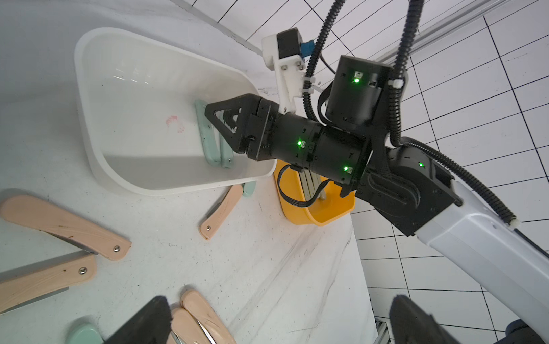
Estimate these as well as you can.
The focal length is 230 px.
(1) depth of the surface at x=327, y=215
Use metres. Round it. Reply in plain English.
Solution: Looking through the camera, the surface at x=327, y=215 is about 0.51m away.
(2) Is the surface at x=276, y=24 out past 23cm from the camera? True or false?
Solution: True.
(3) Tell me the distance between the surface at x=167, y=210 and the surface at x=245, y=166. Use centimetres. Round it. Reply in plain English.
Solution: Taking depth into account, the surface at x=167, y=210 and the surface at x=245, y=166 are 14cm apart.
